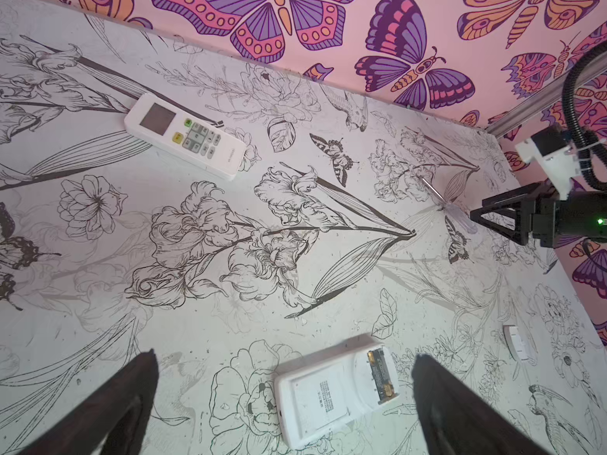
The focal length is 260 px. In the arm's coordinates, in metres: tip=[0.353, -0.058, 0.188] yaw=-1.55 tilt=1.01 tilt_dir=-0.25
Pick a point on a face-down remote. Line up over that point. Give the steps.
Face-down remote: pixel (329, 396)
Where the gripper would land: (203, 371)
Gap right in the picture ~ 0.124 m
Gap up in the picture ~ -0.023 m
Picture right, in the arm's axes = (cos(yaw), sin(yaw)) = (cos(-1.55), sin(-1.55)) = (0.021, -1.000)
Picture up, in the arm's axes = (-sin(yaw), cos(yaw)) = (1.000, 0.021)
Move = gap right * picture right + gap up * picture up = 0.124 * (0.021, -1.000) + (-0.023) * (1.000, 0.021) = (-0.020, -0.124) m
Goal = tip + move = (0.353, -0.058) + (-0.020, -0.124) = (0.333, -0.182) m
Distance to move = sqrt((-0.020)**2 + (-0.124)**2) = 0.126 m
Lined up before moving (within 0.02 m)? 0.126 >= 0.02, so no
